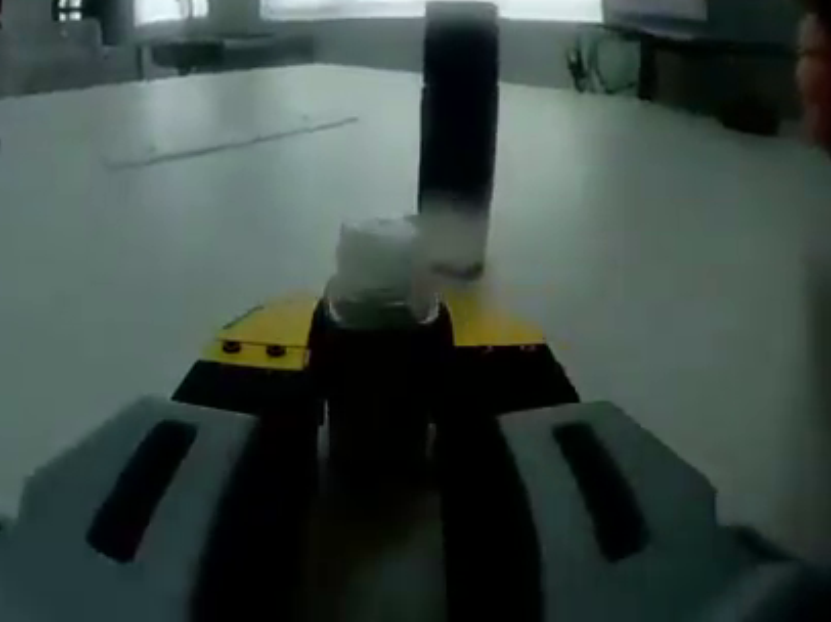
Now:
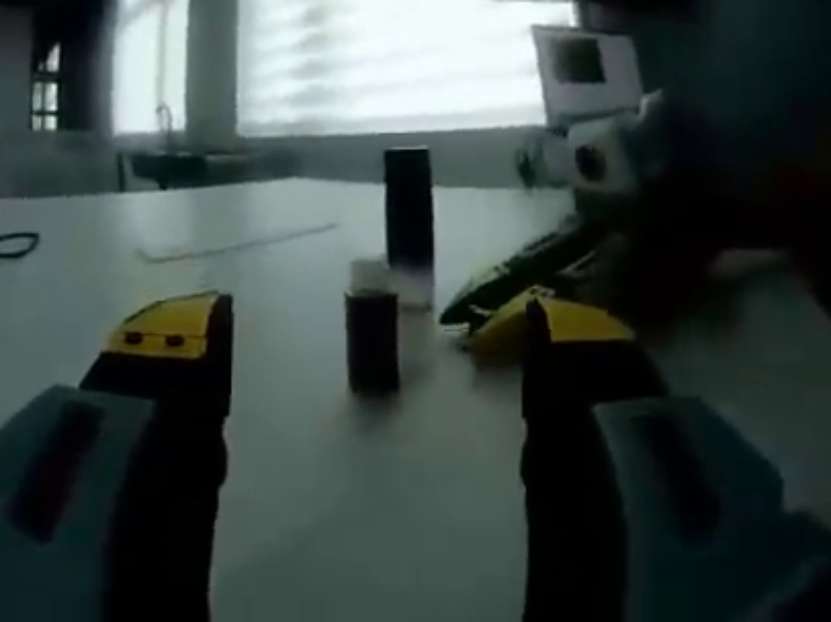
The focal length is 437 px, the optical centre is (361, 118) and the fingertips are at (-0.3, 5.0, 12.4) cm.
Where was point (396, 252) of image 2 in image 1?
[431, 182]
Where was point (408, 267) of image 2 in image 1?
[452, 202]
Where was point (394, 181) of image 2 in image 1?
[435, 71]
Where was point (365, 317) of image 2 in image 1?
[360, 337]
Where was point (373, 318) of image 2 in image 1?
[372, 339]
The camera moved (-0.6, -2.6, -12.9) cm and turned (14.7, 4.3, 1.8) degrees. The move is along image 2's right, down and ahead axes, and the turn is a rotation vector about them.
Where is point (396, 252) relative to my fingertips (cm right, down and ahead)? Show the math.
In image 1: (431, 182)
Lens distortion: too large to triangulate
Depth ≈ 30.9 cm
Right of the camera ≈ 2.6 cm
Down from the camera ≈ 9.8 cm
Offset = (right, down, depth) − fingertips = (2.6, 9.8, 30.9) − (-0.3, 5.0, 12.4) = (2.9, 4.8, 18.5) cm
Between the fingers? no
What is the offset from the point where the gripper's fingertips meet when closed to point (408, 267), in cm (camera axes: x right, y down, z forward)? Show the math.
In image 1: (452, 202)
Lens distortion: too large to triangulate
Depth ≈ 30.8 cm
Right of the camera ≈ 3.5 cm
Down from the camera ≈ 11.0 cm
Offset = (right, down, depth) − fingertips = (3.5, 11.0, 30.8) − (-0.3, 5.0, 12.4) = (3.8, 6.0, 18.4) cm
Between the fingers? no
